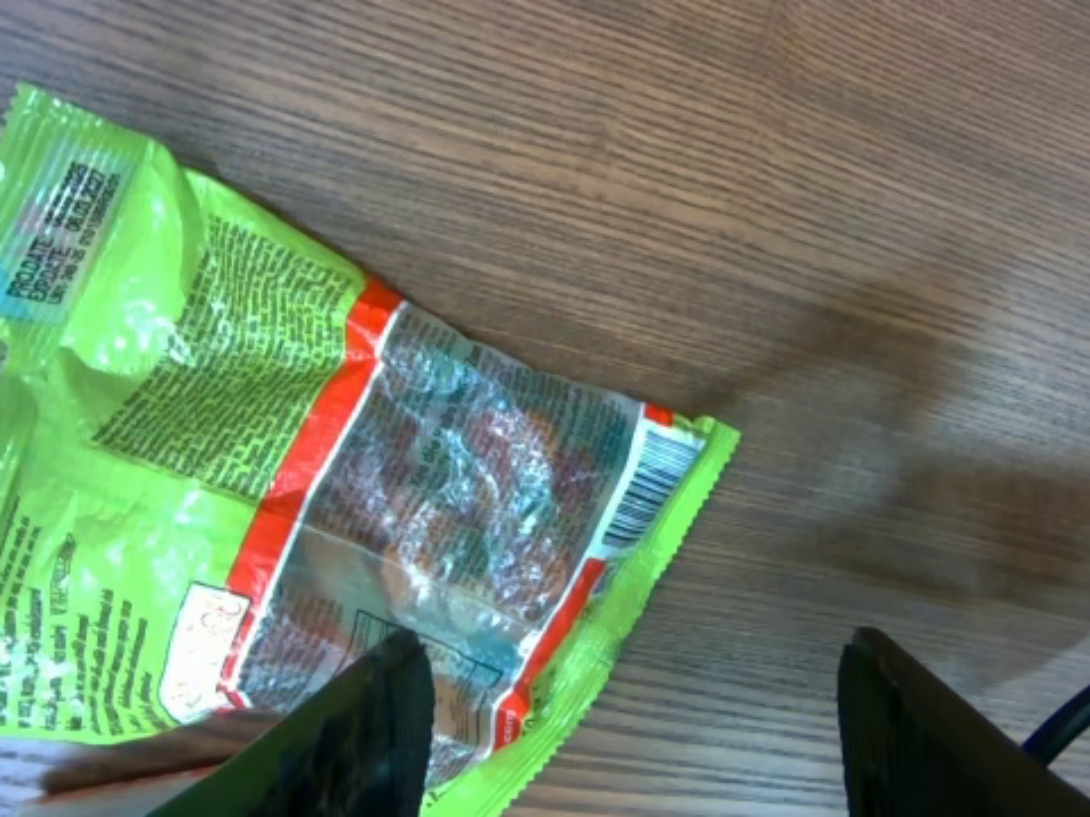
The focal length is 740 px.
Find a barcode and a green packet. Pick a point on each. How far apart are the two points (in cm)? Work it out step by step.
Barcode: at (666, 457), depth ≈ 19.2 cm
Green packet: at (246, 475), depth ≈ 16.3 cm
Offset in the image plane ≈ 9.4 cm
Depth offset = 19.2 - 16.3 = 2.9 cm
Distance = sqrt(offset in the image plane^2 + depth offset^2) = sqrt(9.4^2 + 2.9^2) = 9.8 cm
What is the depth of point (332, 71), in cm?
17.6
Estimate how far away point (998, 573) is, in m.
0.25
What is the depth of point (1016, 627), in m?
0.26
